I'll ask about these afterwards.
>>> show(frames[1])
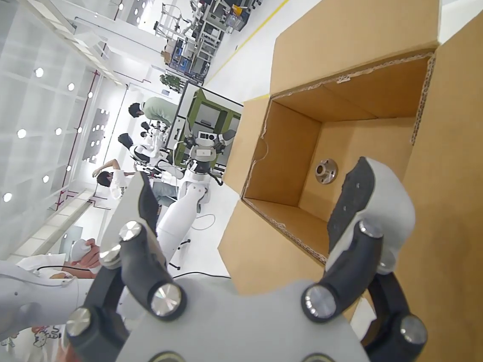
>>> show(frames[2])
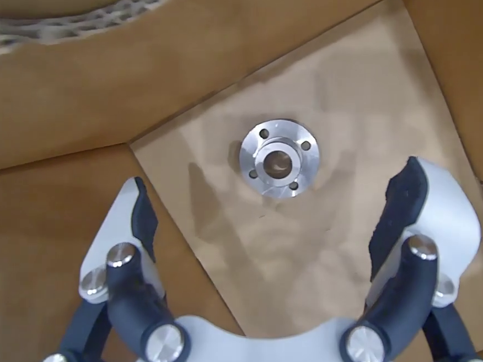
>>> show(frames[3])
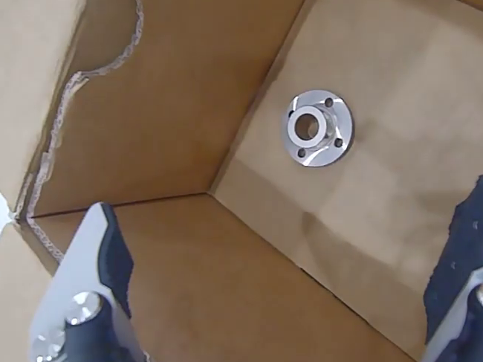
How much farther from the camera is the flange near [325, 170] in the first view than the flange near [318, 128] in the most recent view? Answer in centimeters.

17.9 cm

